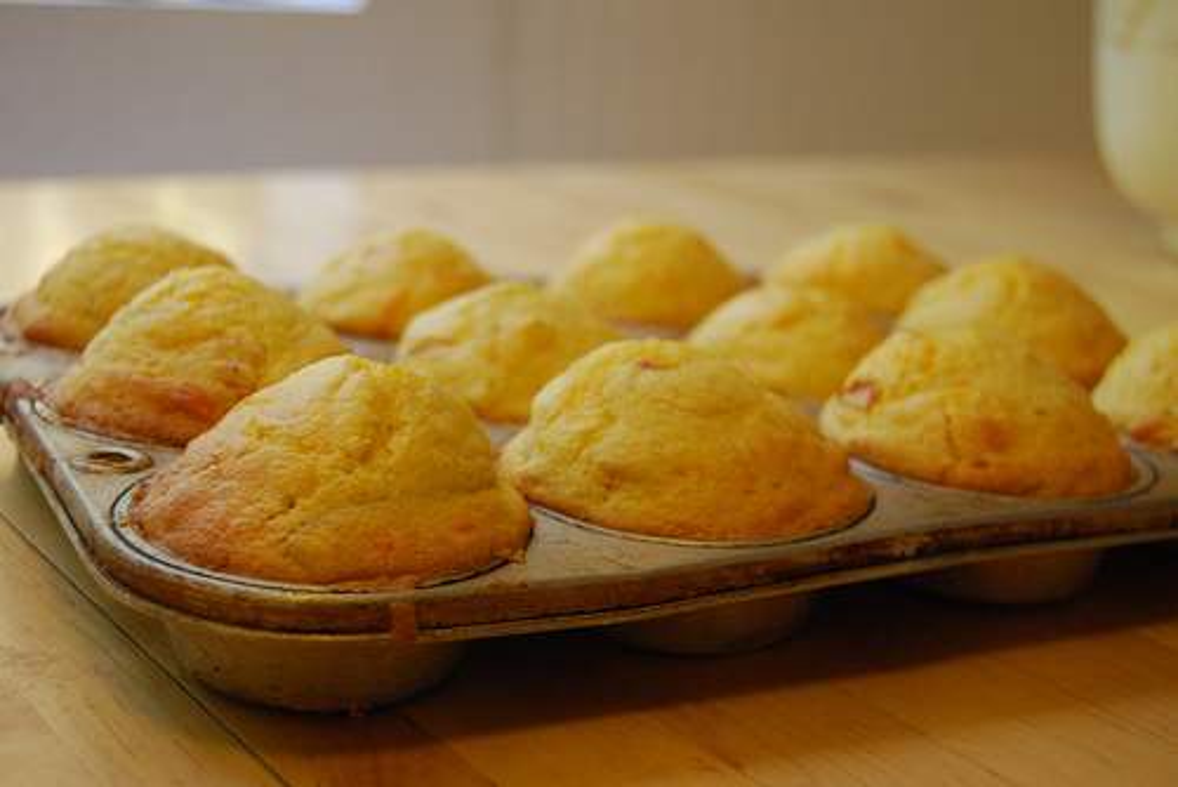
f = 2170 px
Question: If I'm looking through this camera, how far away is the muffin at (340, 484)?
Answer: 386 millimetres

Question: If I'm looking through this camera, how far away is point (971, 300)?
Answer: 548 millimetres

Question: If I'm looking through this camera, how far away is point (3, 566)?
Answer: 431 millimetres

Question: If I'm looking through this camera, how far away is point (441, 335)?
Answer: 492 millimetres

